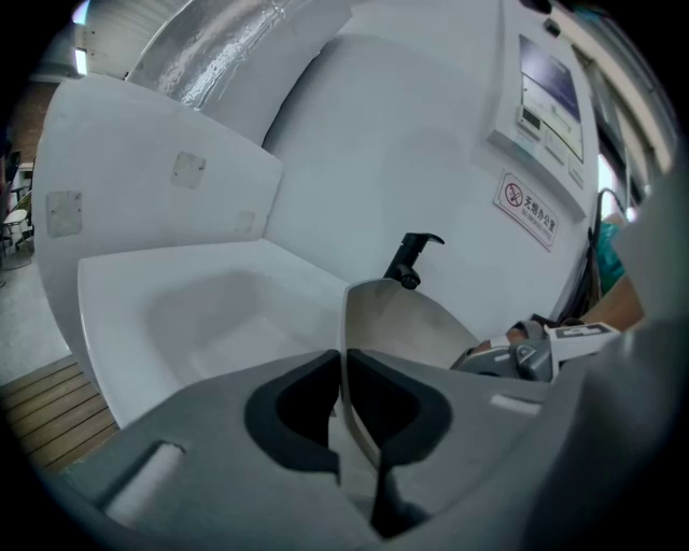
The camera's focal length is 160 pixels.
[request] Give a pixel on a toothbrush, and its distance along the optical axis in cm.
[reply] no toothbrush visible
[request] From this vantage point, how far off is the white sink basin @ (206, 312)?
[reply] 20.4 centimeters
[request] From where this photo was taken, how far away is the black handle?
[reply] 28.5 centimeters
